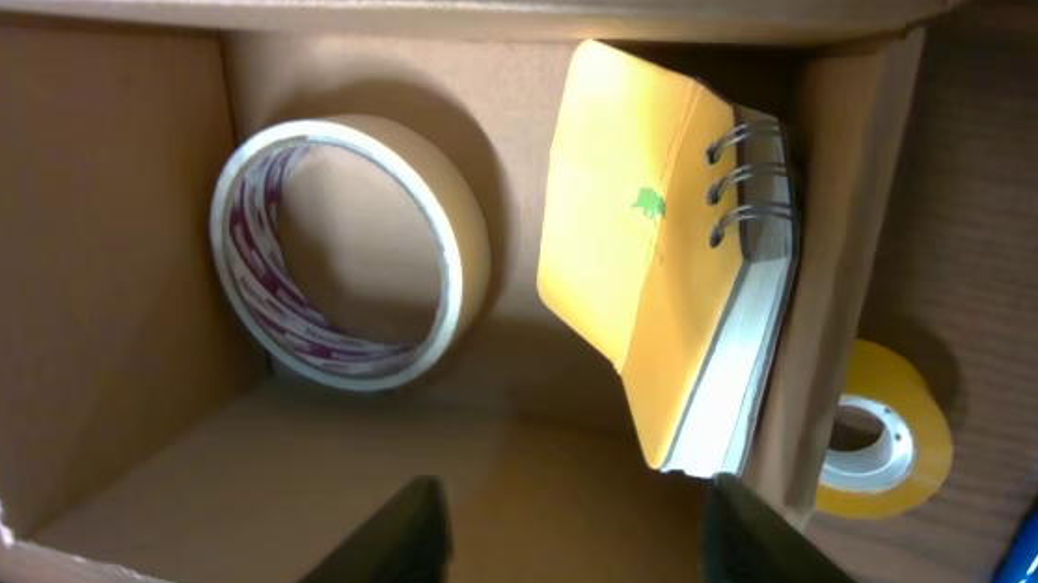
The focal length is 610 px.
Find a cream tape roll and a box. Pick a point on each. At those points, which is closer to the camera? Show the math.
Cream tape roll: pixel (360, 366), depth ≈ 21.2 cm
Box: pixel (187, 470), depth ≈ 18.9 cm
Comparison: 18.9 < 21.2
Answer: box
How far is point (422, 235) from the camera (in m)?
0.207
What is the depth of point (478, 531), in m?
0.172
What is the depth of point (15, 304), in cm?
15.1
